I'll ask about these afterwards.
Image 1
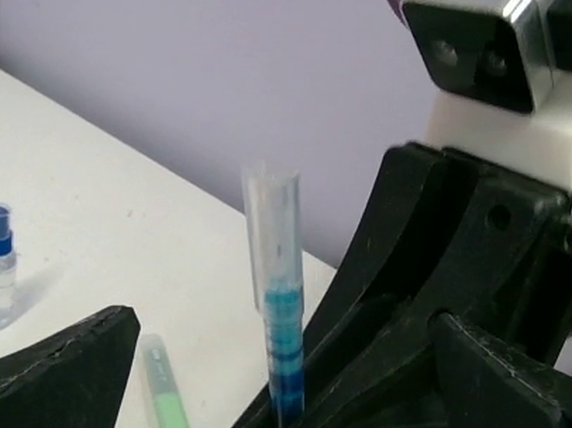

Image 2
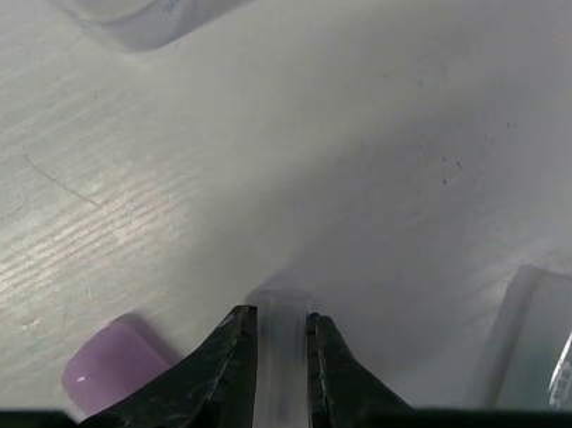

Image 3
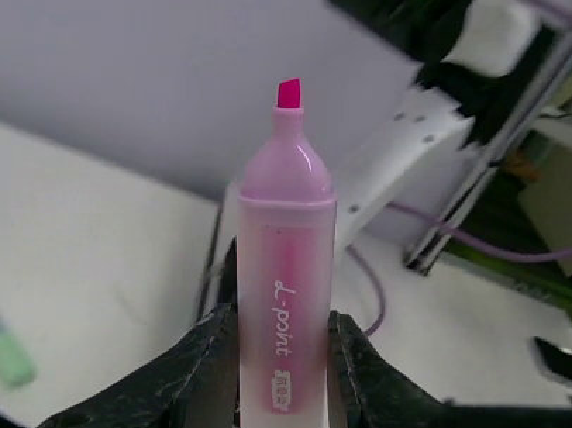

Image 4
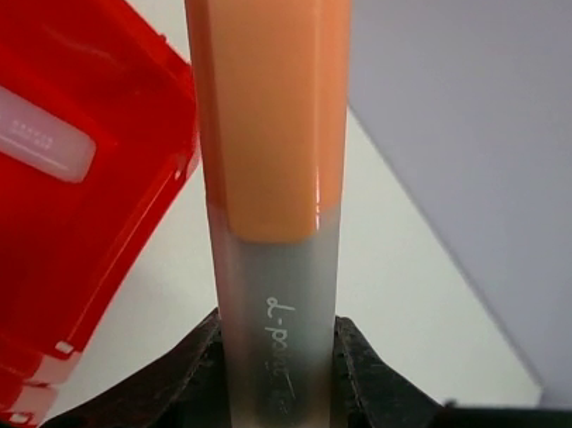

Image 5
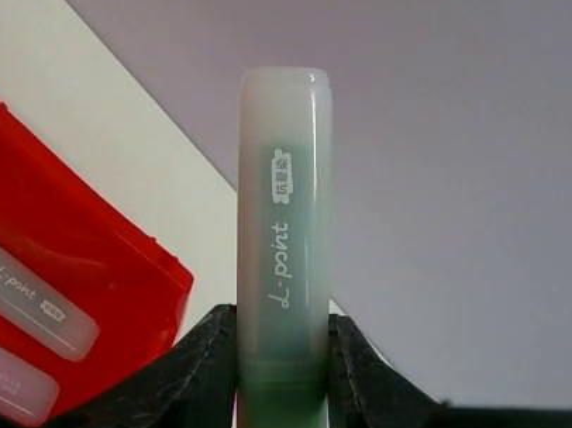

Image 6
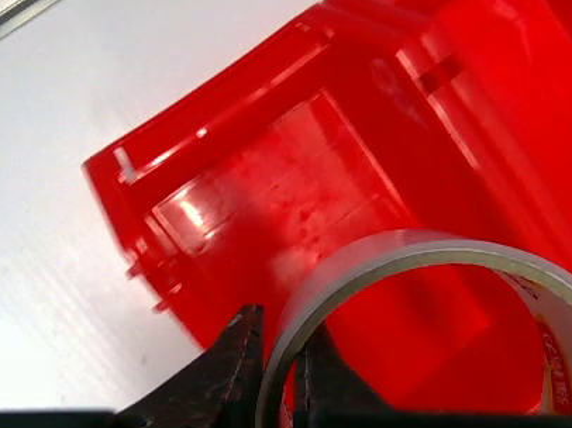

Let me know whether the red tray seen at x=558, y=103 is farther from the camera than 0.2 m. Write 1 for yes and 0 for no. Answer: 1
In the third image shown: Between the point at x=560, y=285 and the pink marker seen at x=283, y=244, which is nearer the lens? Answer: pink marker seen at x=283, y=244
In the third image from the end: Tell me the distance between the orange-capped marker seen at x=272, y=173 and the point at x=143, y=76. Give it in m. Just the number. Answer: 0.137
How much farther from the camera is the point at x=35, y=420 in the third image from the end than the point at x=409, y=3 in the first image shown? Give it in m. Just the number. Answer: 0.028
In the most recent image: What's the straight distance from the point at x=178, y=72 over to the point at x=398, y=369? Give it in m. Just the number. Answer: 0.172
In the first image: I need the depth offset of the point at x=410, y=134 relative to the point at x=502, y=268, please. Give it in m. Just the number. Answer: 0.542
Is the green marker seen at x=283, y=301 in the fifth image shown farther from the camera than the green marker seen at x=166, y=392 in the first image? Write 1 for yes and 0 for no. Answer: 0
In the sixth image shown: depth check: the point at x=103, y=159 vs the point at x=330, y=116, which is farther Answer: point at x=330, y=116
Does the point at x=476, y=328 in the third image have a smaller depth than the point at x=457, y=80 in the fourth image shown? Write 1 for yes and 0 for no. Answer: 0
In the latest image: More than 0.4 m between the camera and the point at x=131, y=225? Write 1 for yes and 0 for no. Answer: 0
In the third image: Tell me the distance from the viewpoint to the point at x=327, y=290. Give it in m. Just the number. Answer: 0.136
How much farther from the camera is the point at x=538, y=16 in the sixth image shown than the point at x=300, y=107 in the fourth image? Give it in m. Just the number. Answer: 0.194
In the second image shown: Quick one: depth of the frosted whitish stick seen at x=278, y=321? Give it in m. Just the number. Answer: 0.150
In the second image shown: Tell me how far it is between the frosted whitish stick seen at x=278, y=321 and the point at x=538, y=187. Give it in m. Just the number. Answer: 0.081
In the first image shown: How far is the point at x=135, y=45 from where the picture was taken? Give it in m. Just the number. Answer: 0.785
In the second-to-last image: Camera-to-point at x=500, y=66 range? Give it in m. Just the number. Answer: 0.267
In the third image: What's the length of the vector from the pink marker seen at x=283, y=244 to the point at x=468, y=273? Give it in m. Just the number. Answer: 0.810
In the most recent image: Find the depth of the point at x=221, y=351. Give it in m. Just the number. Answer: 0.110
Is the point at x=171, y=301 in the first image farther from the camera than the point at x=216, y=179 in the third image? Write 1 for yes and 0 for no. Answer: 0
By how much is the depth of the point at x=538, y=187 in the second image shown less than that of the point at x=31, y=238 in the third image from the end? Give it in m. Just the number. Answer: 0.090
